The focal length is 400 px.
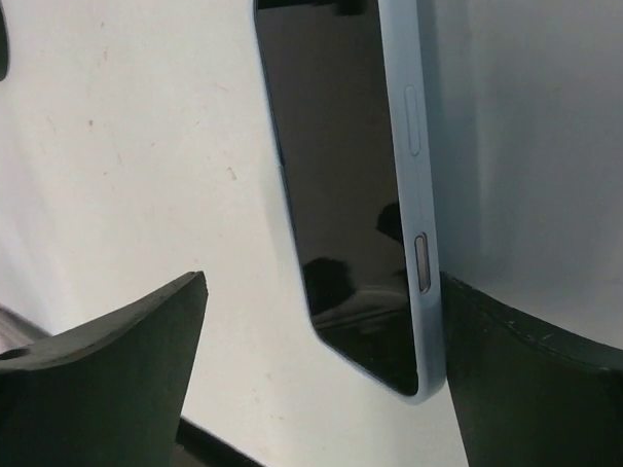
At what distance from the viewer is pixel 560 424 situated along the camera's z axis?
67mm

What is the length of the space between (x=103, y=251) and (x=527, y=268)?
0.32 m

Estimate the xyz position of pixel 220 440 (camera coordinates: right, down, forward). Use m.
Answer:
(-0.072, 0.164, 0.318)

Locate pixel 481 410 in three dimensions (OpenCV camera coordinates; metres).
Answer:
(0.043, 0.045, 0.100)

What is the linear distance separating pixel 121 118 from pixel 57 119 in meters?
0.10

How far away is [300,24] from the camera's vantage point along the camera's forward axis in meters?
0.13

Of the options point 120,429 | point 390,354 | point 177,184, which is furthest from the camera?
point 177,184

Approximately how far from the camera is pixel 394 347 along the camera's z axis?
0.14 m

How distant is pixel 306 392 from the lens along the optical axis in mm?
226

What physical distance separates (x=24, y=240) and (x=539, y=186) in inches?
20.90

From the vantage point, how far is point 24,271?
510 mm

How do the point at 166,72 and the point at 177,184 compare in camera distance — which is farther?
the point at 177,184

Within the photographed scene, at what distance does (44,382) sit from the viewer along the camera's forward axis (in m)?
0.06

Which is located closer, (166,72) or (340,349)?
(340,349)

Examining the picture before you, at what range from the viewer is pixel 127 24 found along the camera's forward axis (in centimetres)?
21.8

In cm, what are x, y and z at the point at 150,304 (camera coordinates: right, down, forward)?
(-4.3, 1.9, 10.8)

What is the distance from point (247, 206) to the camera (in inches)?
8.09

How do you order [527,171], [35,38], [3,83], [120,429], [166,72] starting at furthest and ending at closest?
[3,83] → [35,38] → [166,72] → [527,171] → [120,429]

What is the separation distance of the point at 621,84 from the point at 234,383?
258 mm

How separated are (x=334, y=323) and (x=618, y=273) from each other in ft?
0.33

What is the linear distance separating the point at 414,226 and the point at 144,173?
19.5 cm

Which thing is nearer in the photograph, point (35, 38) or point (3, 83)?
point (35, 38)

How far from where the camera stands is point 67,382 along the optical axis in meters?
0.07
